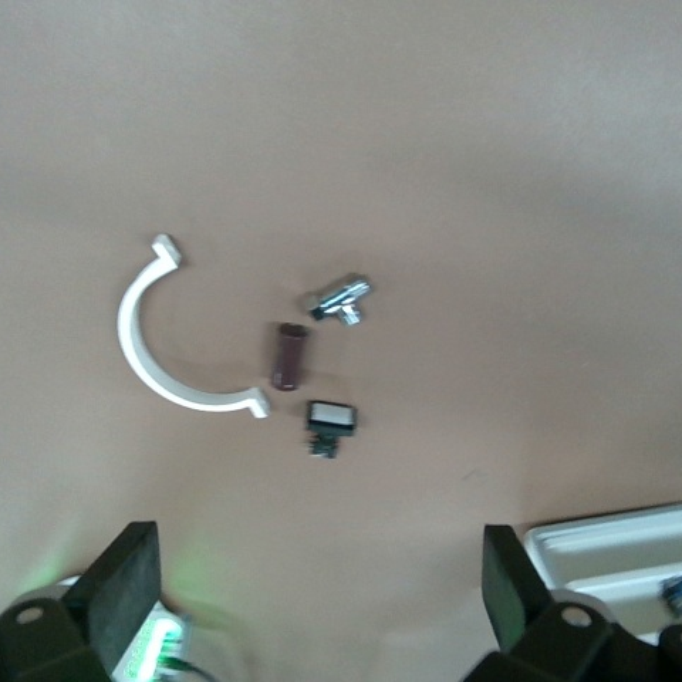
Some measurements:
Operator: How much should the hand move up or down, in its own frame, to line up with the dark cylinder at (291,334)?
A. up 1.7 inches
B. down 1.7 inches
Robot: A. up 1.7 inches
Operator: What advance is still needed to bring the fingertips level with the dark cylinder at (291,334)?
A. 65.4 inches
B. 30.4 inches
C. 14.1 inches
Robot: C. 14.1 inches
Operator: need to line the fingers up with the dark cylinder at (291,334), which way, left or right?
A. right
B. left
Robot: B. left
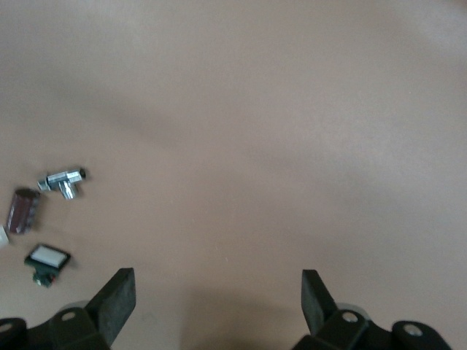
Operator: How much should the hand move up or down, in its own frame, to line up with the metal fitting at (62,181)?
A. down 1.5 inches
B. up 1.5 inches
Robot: B. up 1.5 inches
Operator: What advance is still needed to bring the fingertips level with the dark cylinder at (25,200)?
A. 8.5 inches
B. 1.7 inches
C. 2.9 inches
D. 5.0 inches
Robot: A. 8.5 inches
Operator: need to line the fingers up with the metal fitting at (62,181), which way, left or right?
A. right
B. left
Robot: B. left
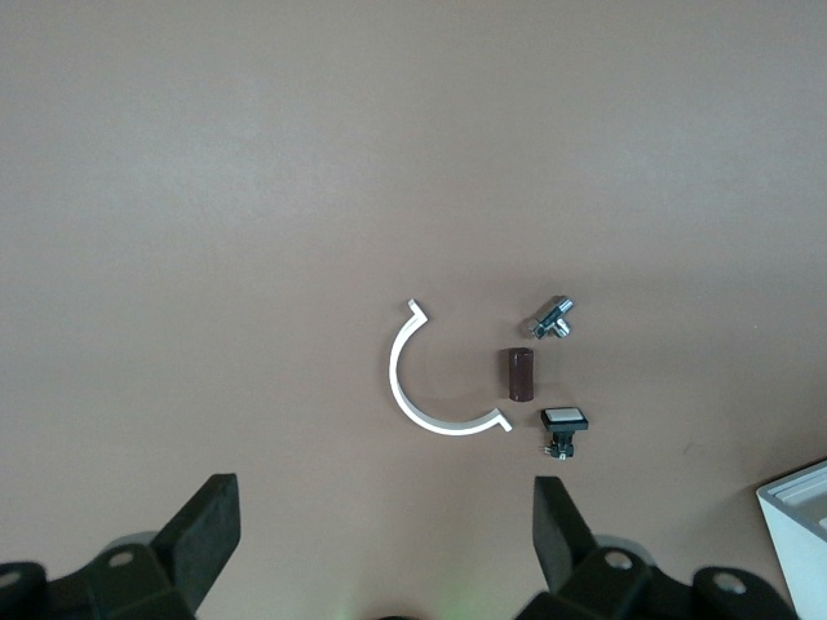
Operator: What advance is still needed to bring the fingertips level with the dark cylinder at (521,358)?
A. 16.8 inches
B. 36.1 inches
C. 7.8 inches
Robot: A. 16.8 inches
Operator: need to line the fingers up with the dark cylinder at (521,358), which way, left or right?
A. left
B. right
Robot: B. right
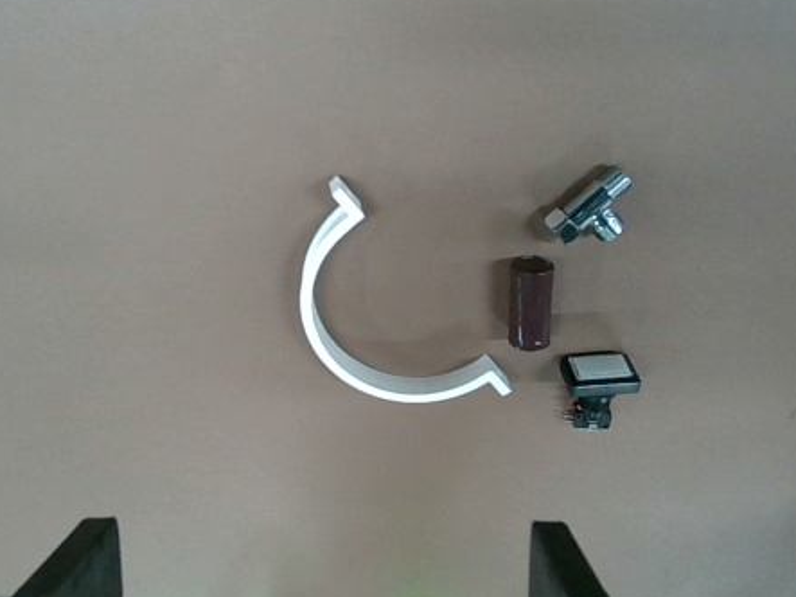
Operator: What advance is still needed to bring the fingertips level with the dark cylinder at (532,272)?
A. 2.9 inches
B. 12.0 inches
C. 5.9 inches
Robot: B. 12.0 inches
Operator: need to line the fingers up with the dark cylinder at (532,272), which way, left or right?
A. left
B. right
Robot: B. right
